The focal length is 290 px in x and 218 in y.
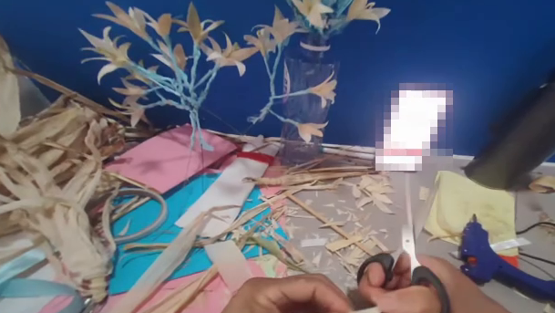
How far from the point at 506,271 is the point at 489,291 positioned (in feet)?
0.121

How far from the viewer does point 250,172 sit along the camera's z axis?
418mm

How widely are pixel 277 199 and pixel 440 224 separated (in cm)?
22.6

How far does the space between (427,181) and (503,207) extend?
0.403 feet

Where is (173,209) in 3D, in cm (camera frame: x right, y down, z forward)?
(-12.5, 8.7, 36.8)

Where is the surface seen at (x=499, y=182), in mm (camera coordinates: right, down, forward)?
(357, 53, 411)

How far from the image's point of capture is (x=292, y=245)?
1.031 ft

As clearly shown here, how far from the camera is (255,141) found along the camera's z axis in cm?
48.1

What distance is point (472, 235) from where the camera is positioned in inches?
12.51

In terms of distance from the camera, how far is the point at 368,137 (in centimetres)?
44.0

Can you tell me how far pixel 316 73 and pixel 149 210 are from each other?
0.290 m

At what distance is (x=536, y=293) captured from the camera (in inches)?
9.99

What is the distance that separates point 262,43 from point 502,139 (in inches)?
14.14

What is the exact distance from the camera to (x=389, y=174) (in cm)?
43.0

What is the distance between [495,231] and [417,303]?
10.33 inches

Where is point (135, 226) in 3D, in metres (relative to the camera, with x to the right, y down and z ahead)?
(-0.157, 0.106, 0.343)

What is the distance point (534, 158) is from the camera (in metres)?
0.364

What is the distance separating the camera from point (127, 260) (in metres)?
0.305
